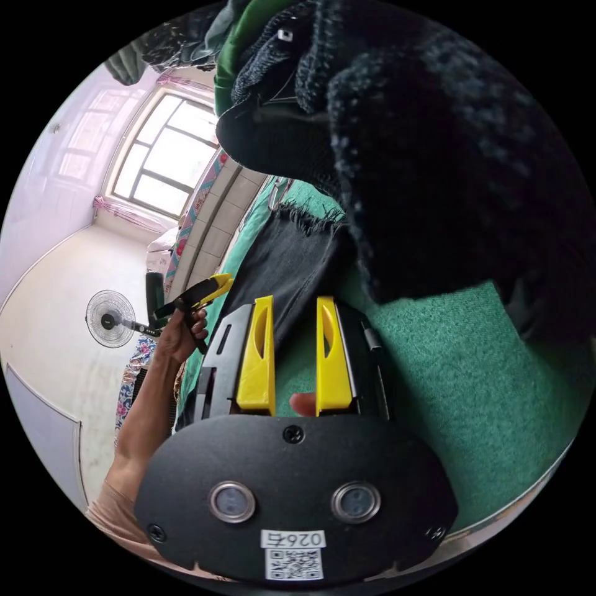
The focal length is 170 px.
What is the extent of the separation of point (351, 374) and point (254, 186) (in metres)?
1.640

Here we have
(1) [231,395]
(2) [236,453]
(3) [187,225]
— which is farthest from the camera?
(3) [187,225]

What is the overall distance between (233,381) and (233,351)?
0.64 inches

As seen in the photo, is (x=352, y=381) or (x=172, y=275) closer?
(x=352, y=381)

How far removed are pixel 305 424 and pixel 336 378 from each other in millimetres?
26

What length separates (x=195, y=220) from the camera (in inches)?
50.03

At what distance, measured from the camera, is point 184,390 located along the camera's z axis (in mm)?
890

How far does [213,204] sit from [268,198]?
1098mm

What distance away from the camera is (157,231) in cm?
265.7

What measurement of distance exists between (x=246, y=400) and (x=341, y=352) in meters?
0.047

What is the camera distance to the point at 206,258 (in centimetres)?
150.7

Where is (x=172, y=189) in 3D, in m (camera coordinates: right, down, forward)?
(-2.612, -2.281, 2.550)

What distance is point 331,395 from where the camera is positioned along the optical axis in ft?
0.205

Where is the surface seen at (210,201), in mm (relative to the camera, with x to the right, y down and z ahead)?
(-767, -850, 1226)

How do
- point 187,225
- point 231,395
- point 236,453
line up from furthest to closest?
point 187,225, point 231,395, point 236,453

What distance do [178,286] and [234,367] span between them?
1925 mm

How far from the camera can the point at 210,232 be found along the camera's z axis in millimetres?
1381

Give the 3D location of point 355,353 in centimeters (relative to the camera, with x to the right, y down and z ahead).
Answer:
(2.5, 2.4, 7.7)

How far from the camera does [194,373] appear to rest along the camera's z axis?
29.89 inches

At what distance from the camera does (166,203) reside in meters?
2.653

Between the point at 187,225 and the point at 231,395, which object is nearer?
the point at 231,395

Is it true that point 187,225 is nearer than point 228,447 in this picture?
No

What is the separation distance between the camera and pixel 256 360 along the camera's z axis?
2.95 inches
